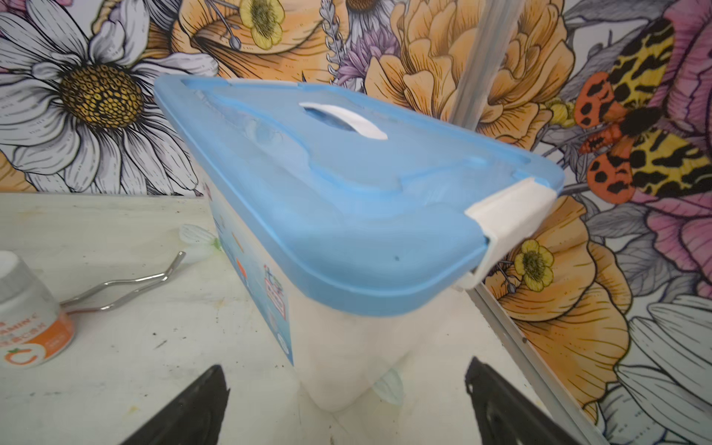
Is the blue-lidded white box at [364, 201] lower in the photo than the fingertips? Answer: No.
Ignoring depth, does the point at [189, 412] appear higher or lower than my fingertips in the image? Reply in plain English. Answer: In the image, the point at [189, 412] appears lower than the fingertips.
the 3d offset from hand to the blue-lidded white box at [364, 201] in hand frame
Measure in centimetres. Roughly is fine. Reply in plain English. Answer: Measured from the fingertips in the gripper frame, the blue-lidded white box at [364, 201] lies 1 cm right, 5 cm up and 5 cm forward.
